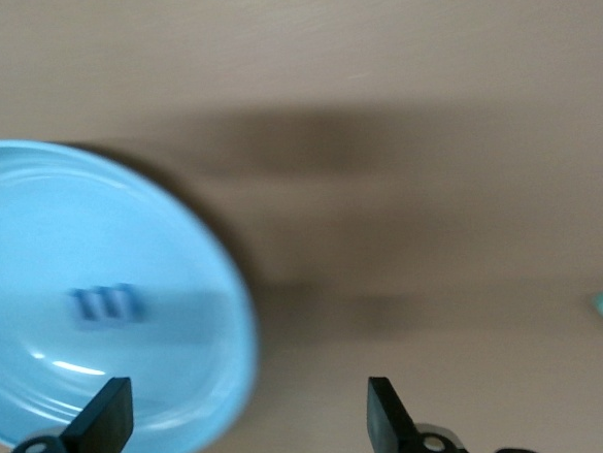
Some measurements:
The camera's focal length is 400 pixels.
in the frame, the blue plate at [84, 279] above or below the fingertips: above
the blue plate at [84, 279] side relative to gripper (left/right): left
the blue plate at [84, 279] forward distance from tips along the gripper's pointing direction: 2 inches
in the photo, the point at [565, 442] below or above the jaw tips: below
